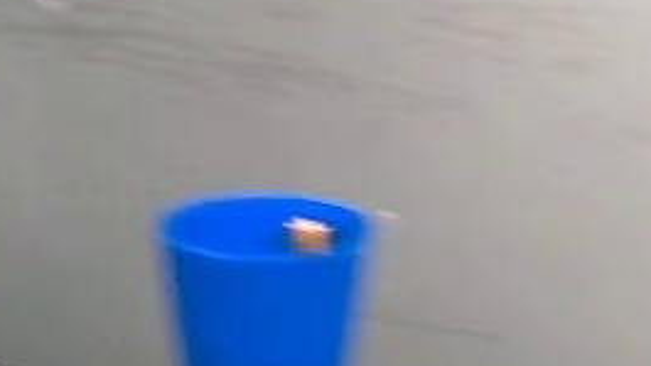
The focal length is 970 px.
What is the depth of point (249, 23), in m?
0.786
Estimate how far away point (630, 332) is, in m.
0.750
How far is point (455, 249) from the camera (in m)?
0.779
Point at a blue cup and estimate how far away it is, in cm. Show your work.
Pixel: (259, 342)
Endpoints: (175, 329), (350, 359)
Apparent size = sqrt((350 - 175)^2 + (359 - 329)^2) = 178 px
True size ≈ 5.2 cm
Depth = focal length * true size / apparent size = 970 * 5.2 / 178 = 28.3 cm
